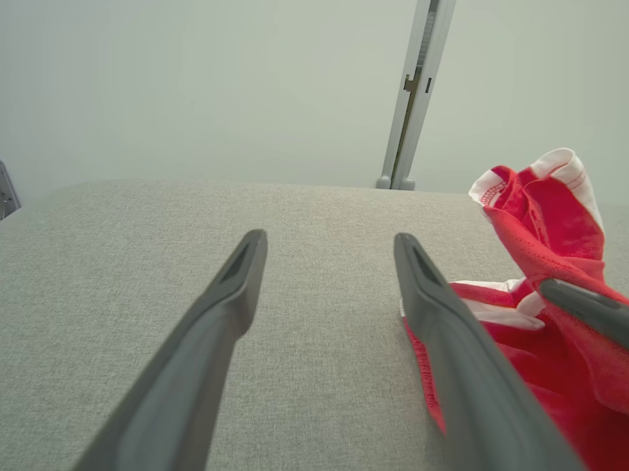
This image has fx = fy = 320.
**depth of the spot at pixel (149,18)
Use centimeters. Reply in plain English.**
The depth of the spot at pixel (149,18) is 63.3 cm.

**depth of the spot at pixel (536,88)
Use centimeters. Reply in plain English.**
The depth of the spot at pixel (536,88) is 77.2 cm.

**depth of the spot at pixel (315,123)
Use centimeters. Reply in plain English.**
The depth of the spot at pixel (315,123) is 78.3 cm.

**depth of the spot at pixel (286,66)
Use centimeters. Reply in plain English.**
The depth of the spot at pixel (286,66) is 70.8 cm.

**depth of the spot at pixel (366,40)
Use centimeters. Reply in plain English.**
The depth of the spot at pixel (366,40) is 69.0 cm.

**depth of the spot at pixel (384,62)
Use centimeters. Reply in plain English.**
The depth of the spot at pixel (384,62) is 71.9 cm.

